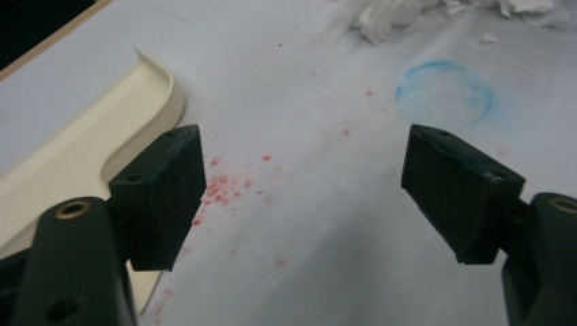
Give an estimate of the distance between the spot at pixel (459,185) and the spot at pixel (52,72). Answer in inches. Use a full sentence. -> The distance from the spot at pixel (459,185) to the spot at pixel (52,72) is 14.7 in.
How far would I have to move to get from the spot at pixel (542,193) to the spot at pixel (161,40) in a straight line (inches)? Use a full sentence. -> The distance from the spot at pixel (542,193) to the spot at pixel (161,40) is 11.5 in.
How far is it from the spot at pixel (433,196) over to the spot at pixel (217,228) (inches)? Use a full sentence. -> The direct distance between the spot at pixel (433,196) and the spot at pixel (217,228) works out to 4.0 in.
Guess how far the spot at pixel (52,72) is from the lens. Answer in inches. Use a full sentence. -> Relative to the camera, the spot at pixel (52,72) sits at a depth of 11.8 in.
